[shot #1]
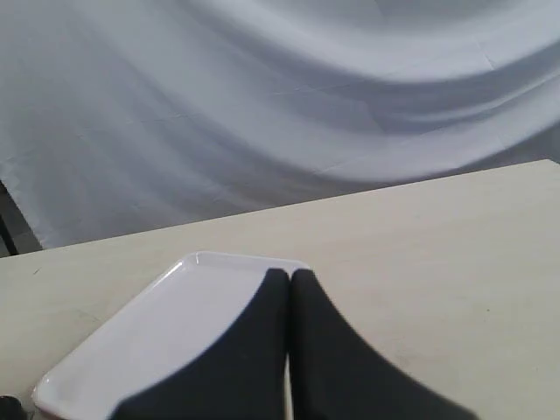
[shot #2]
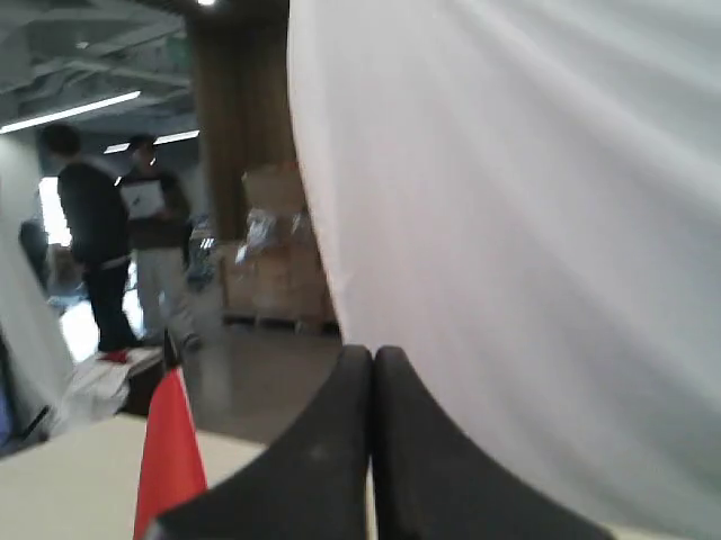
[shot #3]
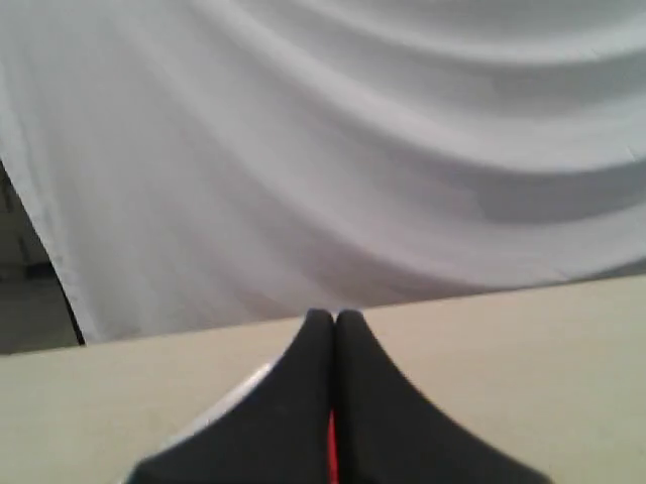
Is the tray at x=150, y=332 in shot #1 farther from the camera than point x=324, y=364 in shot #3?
Yes

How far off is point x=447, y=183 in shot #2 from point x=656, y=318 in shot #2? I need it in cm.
27.0 centimeters

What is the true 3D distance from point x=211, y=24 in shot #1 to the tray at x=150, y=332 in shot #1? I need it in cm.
50.6 centimeters

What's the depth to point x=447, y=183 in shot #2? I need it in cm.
64.7 centimeters

